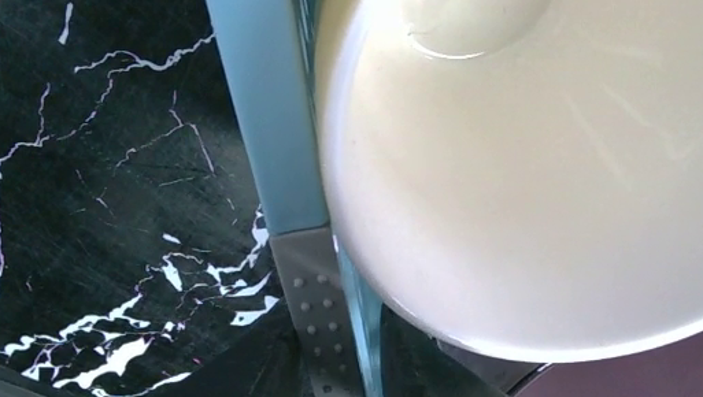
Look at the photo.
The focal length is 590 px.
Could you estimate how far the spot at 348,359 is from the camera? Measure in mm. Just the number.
120
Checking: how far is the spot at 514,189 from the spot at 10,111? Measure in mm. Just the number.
142
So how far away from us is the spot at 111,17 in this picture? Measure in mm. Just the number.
160
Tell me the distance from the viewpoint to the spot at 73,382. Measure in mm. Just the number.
232
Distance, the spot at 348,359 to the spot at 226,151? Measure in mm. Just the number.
89
